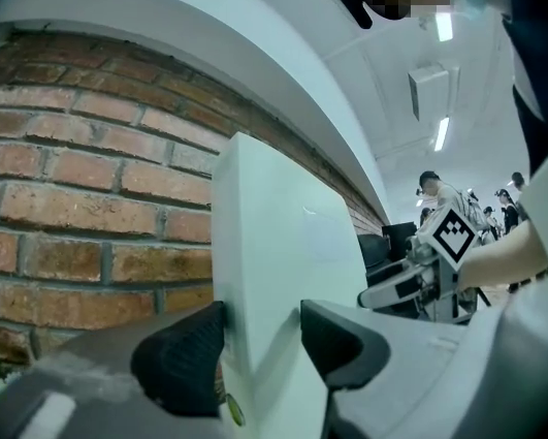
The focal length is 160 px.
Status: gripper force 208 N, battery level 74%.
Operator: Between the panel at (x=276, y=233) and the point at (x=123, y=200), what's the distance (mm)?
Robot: 203
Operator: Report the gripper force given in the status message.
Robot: The gripper force is 208 N.
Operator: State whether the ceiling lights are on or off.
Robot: The ceiling lights are on.
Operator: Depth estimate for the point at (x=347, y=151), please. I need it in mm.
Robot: 592
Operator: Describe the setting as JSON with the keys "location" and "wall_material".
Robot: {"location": "indoors", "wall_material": "brick"}
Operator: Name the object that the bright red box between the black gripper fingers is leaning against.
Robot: The box-like object between the black gripper fingers is white or pale, not bright red, and it appears to be next to a brick wall.
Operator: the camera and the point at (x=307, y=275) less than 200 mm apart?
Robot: yes
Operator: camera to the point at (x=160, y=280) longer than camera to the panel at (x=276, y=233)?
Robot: yes
